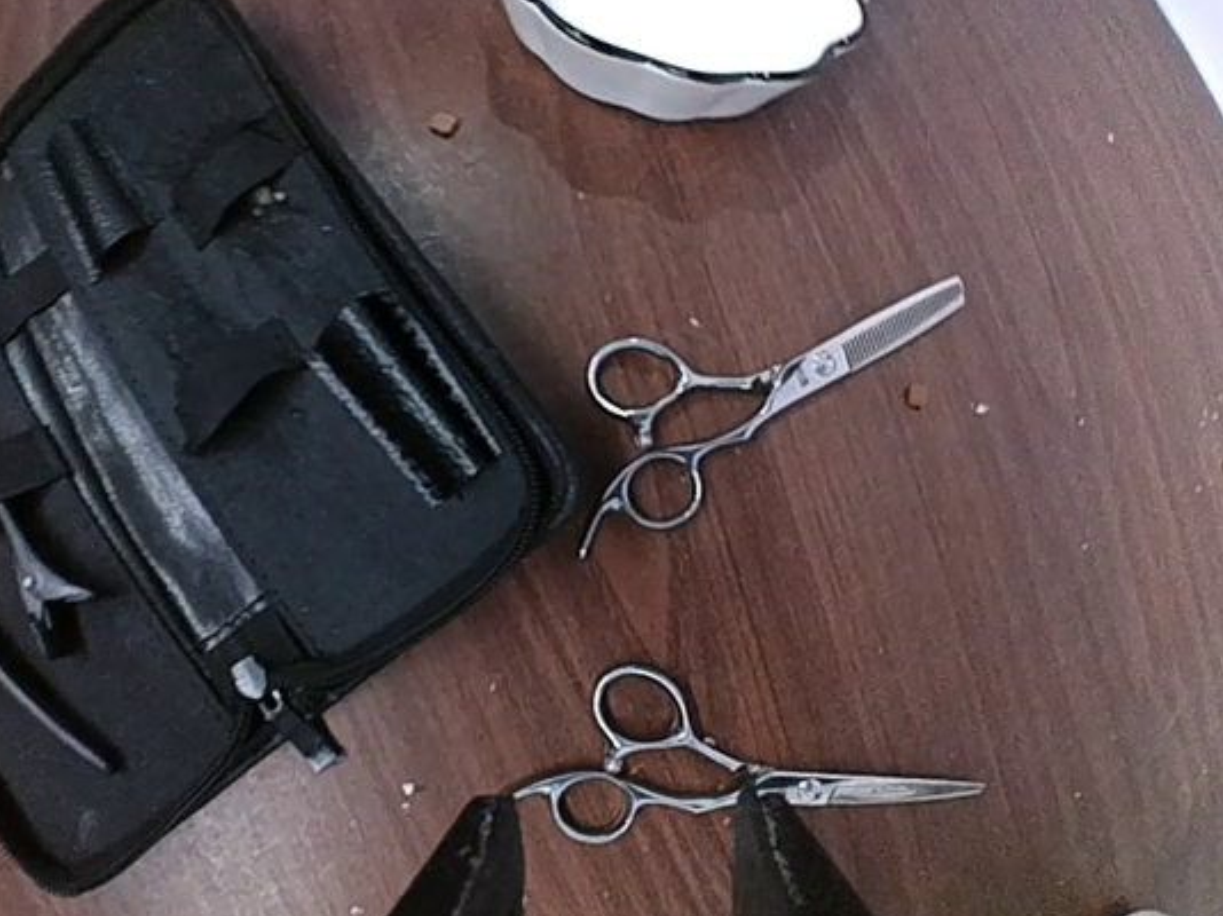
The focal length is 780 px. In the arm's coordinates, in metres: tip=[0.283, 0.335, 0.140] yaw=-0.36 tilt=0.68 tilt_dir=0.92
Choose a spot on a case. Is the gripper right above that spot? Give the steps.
Case: at (170, 443)
Where the gripper would land: (529, 705)
Offset right in the image: about -0.105 m
Offset up in the image: about 0.071 m
Image right, in the arm's axes = (cos(yaw), sin(yaw)) = (cos(-0.36), sin(-0.36)) = (0.936, -0.352)
Image up, in the arm's axes = (-sin(yaw), cos(yaw)) = (0.352, 0.936)
Move = offset right * image right + offset up * image up = -0.105 * (0.936, -0.352) + 0.071 * (0.352, 0.936) = (-0.073, 0.103) m
Target = tip + move = (0.283, 0.335) + (-0.073, 0.103) = (0.210, 0.438) m
Distance to move = sqrt((-0.073)^2 + 0.103^2) = 0.126 m
Lined up (within 0.02 m)? 0.126 >= 0.02, so no
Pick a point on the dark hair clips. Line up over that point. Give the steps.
Dark hair clips: at (28, 585)
Where the gripper would land: (529, 705)
Offset right in the image: about -0.143 m
Offset up in the image: about 0.027 m
Image right, in the arm's axes = (cos(yaw), sin(yaw)) = (cos(-0.36), sin(-0.36)) = (0.936, -0.352)
Image up, in the arm's axes = (-sin(yaw), cos(yaw)) = (0.352, 0.936)
Move = offset right * image right + offset up * image up = -0.143 * (0.936, -0.352) + 0.027 * (0.352, 0.936) = (-0.124, 0.076) m
Target = tip + move = (0.283, 0.335) + (-0.124, 0.076) = (0.159, 0.411) m
Distance to move = sqrt((-0.124)^2 + 0.076^2) = 0.145 m
Already lined up (within 0.02 m)? 0.145 >= 0.02, so no
